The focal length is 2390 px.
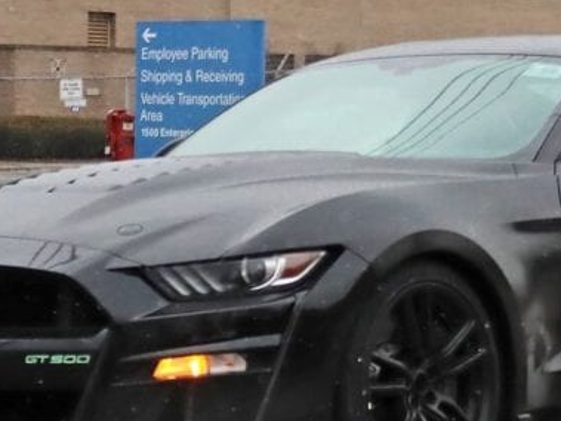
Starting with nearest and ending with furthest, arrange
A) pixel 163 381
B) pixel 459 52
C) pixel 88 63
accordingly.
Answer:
pixel 163 381 < pixel 459 52 < pixel 88 63

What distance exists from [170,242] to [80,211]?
366 millimetres

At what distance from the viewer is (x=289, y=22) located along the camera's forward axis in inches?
2696

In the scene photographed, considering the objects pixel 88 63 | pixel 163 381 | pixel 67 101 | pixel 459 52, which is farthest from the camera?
pixel 88 63

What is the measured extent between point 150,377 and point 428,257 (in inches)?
38.2

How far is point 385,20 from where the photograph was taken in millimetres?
71327

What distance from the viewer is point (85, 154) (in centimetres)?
5307

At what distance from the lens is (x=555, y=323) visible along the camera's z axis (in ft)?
24.4

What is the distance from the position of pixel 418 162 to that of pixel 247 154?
2.03ft

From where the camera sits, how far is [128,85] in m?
54.3

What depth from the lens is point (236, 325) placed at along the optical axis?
6.64 meters

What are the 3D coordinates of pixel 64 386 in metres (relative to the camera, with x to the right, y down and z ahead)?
(-0.60, 0.48, 6.64)

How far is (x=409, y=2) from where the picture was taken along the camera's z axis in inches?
2834

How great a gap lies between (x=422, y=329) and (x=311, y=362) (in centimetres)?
48

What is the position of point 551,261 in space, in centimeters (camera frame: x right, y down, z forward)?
(84, 16, 744)

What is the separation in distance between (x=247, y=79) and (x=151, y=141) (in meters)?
1.12

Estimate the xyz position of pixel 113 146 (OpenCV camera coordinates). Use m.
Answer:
(-1.35, -0.52, 19.50)

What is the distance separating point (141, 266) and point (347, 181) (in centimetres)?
77

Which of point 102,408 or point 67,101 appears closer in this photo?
point 102,408

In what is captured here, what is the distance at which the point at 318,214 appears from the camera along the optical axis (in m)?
6.86

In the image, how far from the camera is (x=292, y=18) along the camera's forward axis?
225ft

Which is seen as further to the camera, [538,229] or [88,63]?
[88,63]

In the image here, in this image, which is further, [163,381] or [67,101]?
[67,101]
